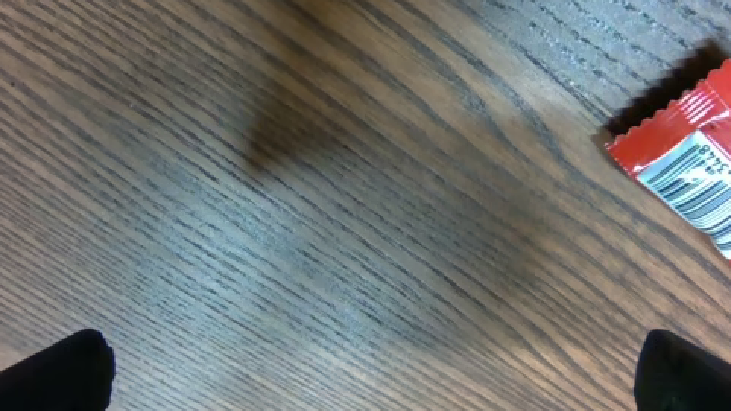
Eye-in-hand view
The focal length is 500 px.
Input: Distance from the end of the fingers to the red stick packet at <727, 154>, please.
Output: 8.9 cm
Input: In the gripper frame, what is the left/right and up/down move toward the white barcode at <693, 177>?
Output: 7.3 cm right, then 2.6 cm up
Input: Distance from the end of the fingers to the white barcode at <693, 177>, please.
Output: 8.3 cm
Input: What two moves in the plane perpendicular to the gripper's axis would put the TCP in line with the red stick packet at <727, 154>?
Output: 7.9 cm right, then 3.2 cm up
